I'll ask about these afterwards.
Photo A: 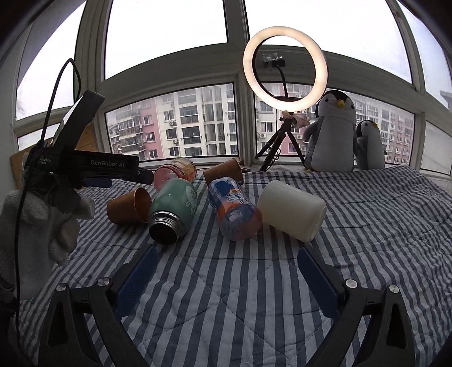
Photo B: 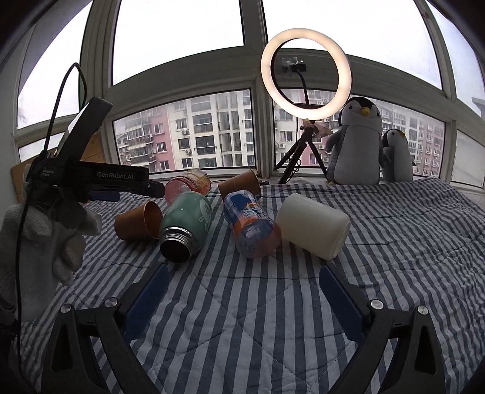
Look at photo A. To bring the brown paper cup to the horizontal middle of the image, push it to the right.
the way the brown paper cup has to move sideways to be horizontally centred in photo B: right.
